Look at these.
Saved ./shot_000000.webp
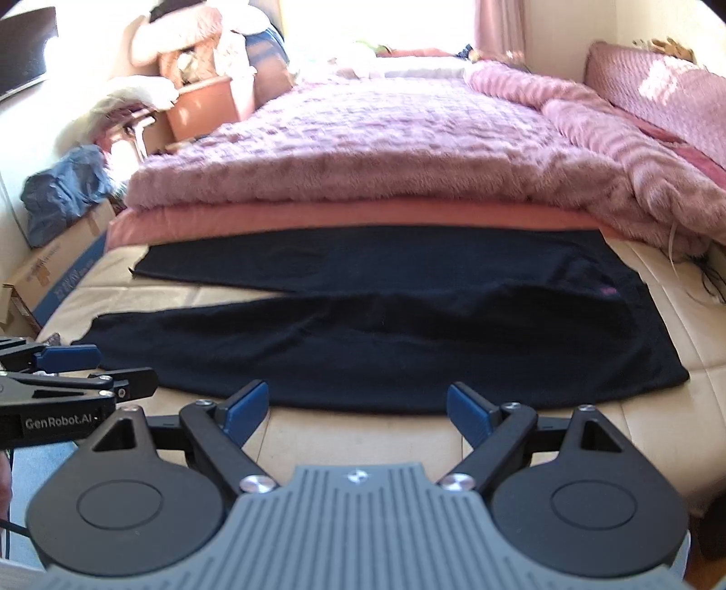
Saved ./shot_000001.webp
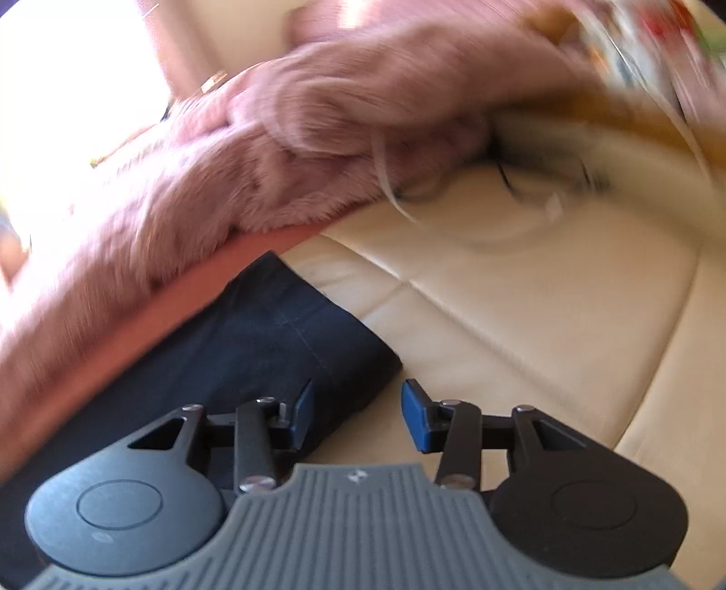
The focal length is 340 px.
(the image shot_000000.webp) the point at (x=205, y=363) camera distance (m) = 0.404
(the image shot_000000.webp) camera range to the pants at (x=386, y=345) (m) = 0.398
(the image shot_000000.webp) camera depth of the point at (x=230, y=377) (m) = 0.385
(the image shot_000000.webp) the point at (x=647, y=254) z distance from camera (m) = 0.487
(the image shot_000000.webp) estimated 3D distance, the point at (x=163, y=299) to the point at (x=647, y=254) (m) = 0.917
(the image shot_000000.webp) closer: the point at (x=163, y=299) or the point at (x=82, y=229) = point at (x=163, y=299)
